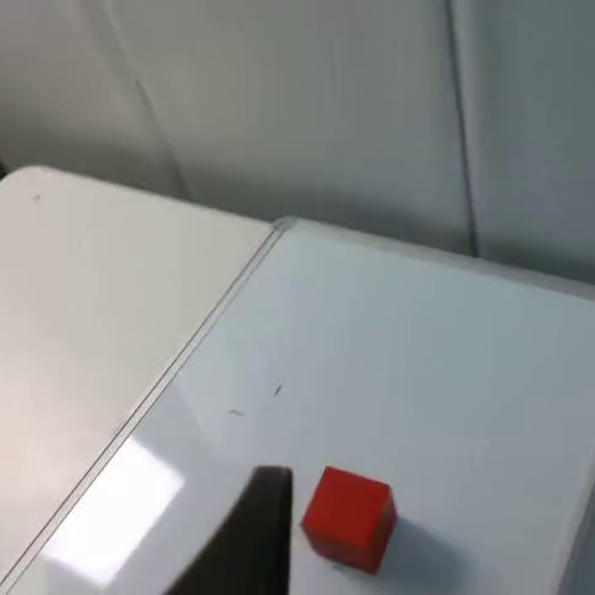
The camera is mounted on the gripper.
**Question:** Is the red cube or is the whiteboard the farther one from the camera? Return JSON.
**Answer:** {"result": "whiteboard"}

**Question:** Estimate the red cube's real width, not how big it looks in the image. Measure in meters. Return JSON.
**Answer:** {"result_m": 0.064}

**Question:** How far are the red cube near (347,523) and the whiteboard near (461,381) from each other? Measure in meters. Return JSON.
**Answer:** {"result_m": 0.178}

